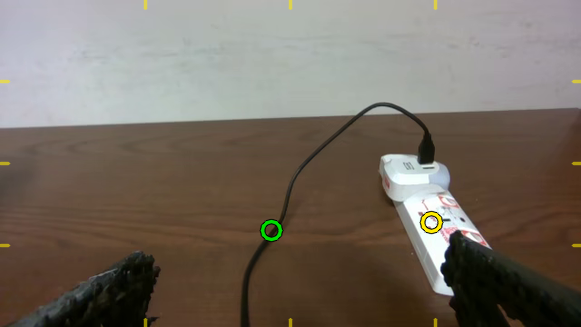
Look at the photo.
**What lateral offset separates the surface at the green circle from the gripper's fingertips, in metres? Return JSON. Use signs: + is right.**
{"right_m": -0.020}

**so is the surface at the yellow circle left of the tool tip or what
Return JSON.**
{"estimate": false}

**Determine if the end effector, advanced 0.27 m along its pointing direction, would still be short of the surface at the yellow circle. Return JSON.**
{"estimate": false}

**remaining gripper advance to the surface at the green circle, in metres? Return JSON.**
{"estimate_m": 0.203}

